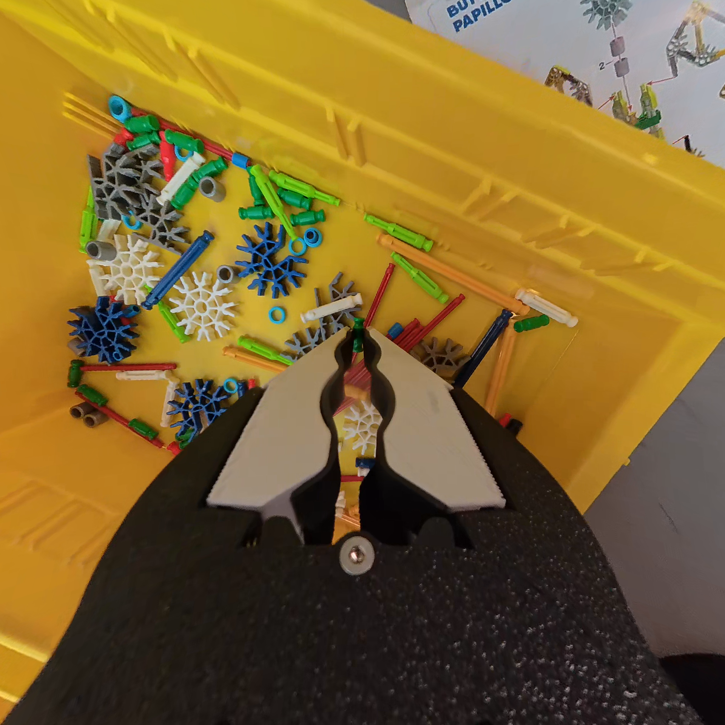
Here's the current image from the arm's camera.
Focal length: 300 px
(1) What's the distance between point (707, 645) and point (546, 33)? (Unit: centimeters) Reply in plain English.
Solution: Just about 37.3 centimeters.
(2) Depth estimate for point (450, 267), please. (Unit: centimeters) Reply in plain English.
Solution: The depth is 15.4 centimeters.
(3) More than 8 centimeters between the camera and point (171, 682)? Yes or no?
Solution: no
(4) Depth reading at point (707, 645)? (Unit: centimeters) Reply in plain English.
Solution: Roughly 20.5 centimeters from the viewpoint.
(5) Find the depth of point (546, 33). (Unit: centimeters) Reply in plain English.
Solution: 13.0 centimeters from the camera.
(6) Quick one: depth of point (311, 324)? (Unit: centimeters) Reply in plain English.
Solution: Its depth is about 16.9 centimeters.
